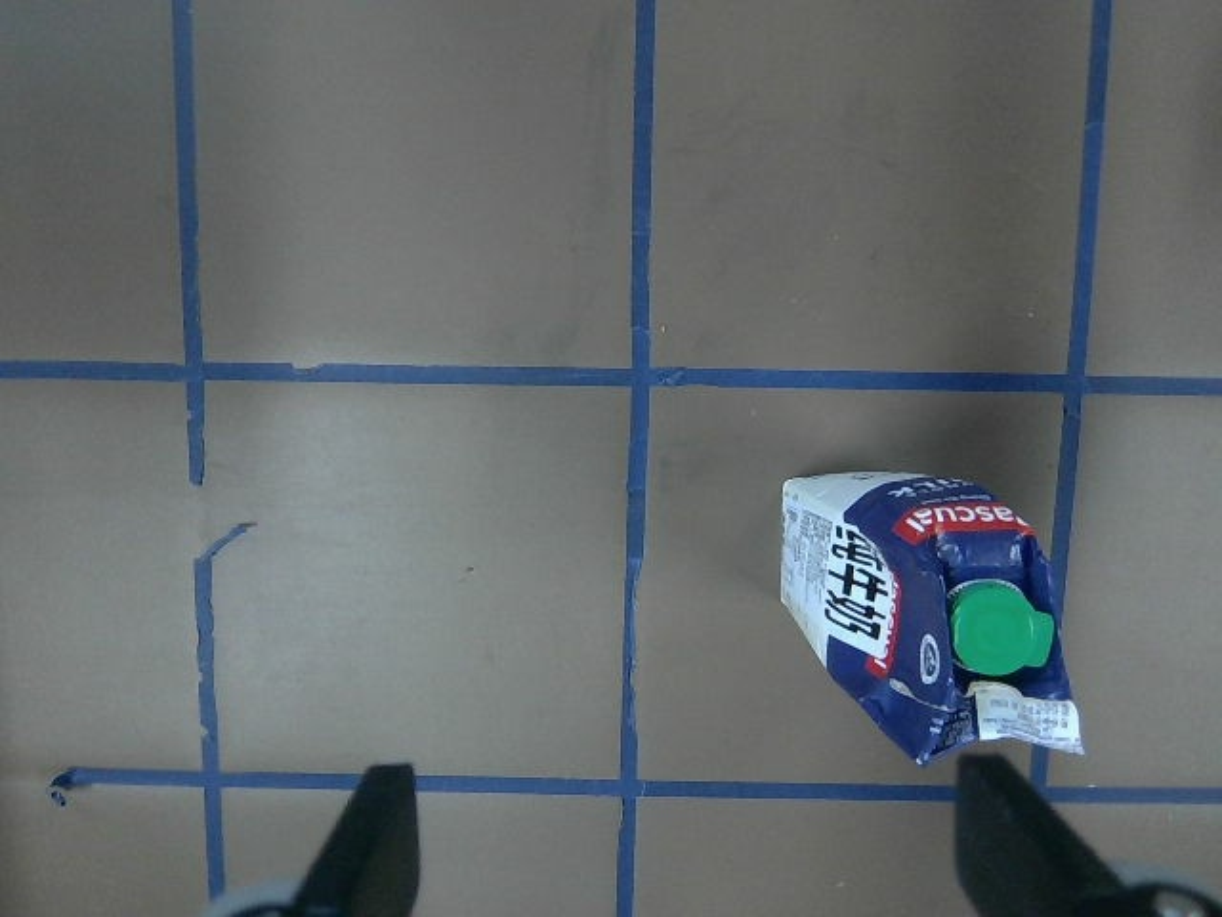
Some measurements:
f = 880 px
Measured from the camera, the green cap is 30.8 centimeters away.
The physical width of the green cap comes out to 3.5 centimeters.
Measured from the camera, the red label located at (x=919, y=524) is 33.0 centimeters away.
